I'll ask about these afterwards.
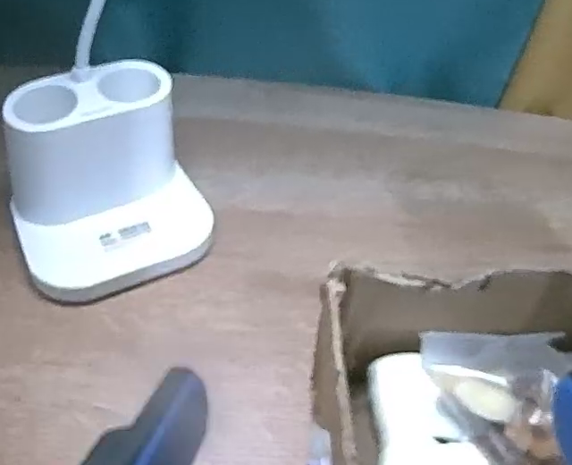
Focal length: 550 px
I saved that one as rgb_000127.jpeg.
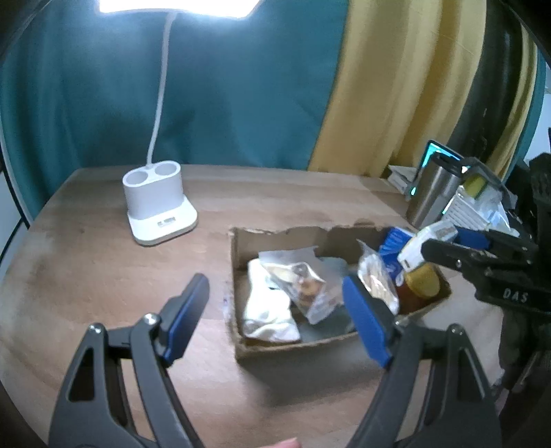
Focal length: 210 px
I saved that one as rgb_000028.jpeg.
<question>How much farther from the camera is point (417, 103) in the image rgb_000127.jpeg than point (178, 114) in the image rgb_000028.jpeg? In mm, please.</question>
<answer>100</answer>
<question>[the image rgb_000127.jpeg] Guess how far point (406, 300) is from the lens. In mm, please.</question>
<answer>198</answer>
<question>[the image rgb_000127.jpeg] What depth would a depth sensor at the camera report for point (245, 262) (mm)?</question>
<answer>287</answer>
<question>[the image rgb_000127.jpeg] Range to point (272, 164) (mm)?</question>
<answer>353</answer>
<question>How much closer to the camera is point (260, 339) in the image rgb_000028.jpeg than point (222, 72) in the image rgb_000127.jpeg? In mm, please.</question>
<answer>248</answer>
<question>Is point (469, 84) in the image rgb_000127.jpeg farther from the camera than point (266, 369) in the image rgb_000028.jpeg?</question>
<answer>Yes.</answer>
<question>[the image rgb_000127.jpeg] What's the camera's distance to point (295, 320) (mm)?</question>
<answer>261</answer>
